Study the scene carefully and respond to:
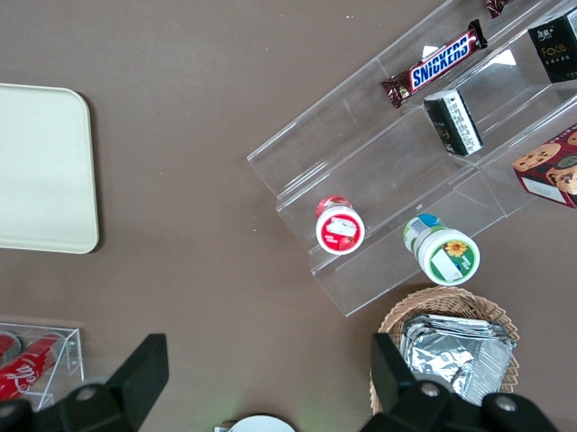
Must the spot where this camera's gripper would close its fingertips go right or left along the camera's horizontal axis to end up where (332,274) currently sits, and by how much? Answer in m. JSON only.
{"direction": "right", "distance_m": 0.059}

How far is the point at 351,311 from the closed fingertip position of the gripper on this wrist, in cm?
30.8

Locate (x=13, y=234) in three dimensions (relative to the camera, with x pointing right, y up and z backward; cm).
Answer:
(-47.7, -3.1, -58.7)

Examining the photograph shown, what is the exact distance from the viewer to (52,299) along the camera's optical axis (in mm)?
619

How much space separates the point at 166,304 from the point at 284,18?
0.504 m

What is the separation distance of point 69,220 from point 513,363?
2.604 ft

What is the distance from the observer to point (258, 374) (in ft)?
2.134

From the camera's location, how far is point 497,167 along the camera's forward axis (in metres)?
0.394

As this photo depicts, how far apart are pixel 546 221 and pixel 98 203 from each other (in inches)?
28.83

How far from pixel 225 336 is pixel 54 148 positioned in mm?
424

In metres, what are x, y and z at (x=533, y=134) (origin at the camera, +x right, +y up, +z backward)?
(0.266, 0.091, -0.380)

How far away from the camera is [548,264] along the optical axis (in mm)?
575

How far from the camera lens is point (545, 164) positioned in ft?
1.140

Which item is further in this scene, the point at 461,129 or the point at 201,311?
the point at 201,311

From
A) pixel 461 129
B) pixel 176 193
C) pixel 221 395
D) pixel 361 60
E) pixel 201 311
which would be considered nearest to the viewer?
pixel 461 129

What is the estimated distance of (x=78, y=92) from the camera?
524 mm

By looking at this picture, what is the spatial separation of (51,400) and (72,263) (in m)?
0.293

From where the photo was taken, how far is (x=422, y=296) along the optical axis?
551 mm

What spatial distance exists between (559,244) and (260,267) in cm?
49.7

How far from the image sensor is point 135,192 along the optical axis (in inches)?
22.16

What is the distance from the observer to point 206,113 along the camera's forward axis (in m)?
0.528

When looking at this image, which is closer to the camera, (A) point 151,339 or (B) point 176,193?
(A) point 151,339

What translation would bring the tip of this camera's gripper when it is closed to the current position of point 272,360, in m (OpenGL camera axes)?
(-0.027, -0.214, -0.486)

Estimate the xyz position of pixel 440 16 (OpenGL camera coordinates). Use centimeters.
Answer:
(20.7, 28.2, -48.3)

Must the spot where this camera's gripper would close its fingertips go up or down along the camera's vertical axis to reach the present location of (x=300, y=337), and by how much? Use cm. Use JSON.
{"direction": "down", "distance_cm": 16.7}

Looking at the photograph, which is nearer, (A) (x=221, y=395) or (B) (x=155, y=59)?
(B) (x=155, y=59)

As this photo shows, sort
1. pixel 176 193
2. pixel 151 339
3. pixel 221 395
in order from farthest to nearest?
pixel 221 395
pixel 176 193
pixel 151 339
